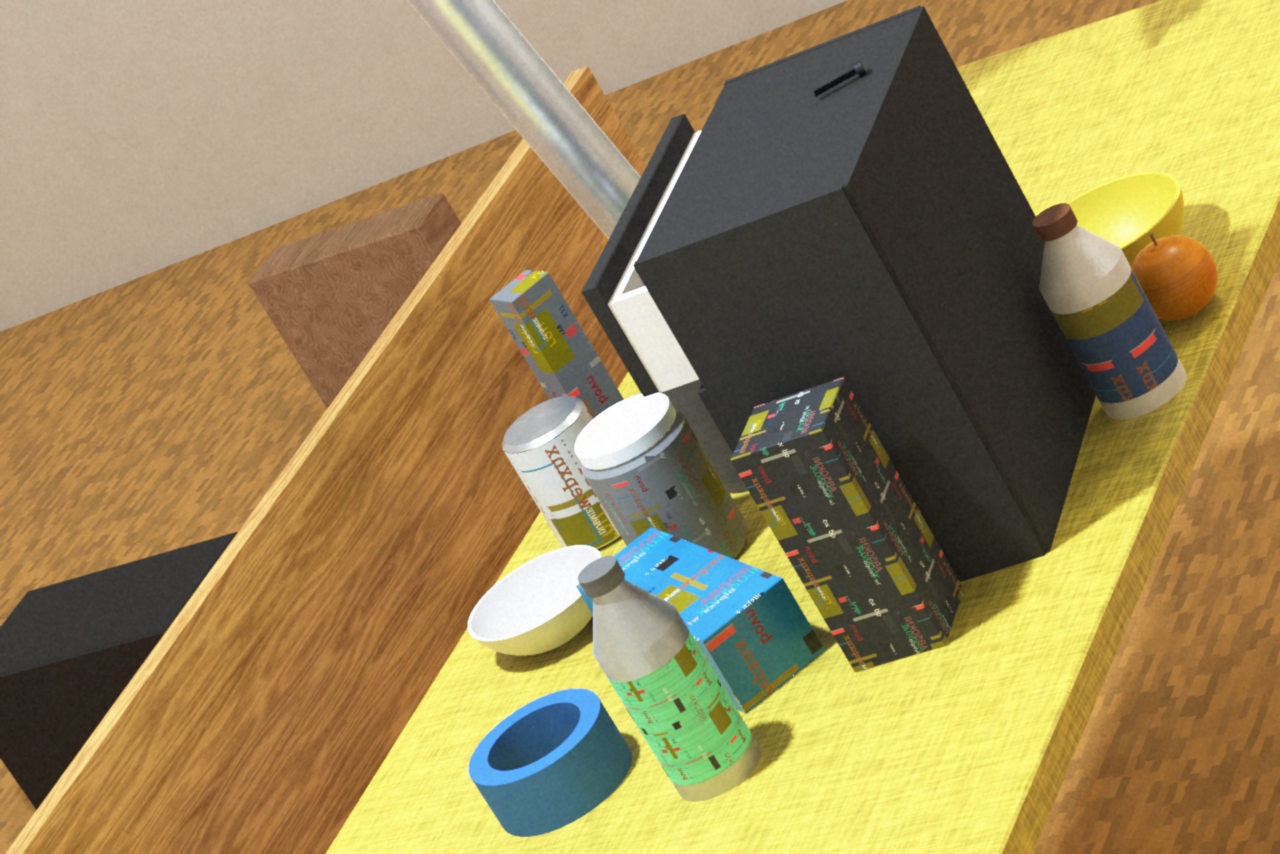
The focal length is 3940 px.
Operator: From the image, estimate how long the box seen at column 848, row 525 really is.
Robot: 0.20 m.
Operator: Is the box seen at column 848, row 525's width under 0.06 m? Write 1 for yes and 0 for no.
Robot: 0
Operator: What's the z-distance of the bolt from the camera?
Robot: 2.81 m.
Operator: Jaw opening for the roll of tape?
Robot: 0.11 m.
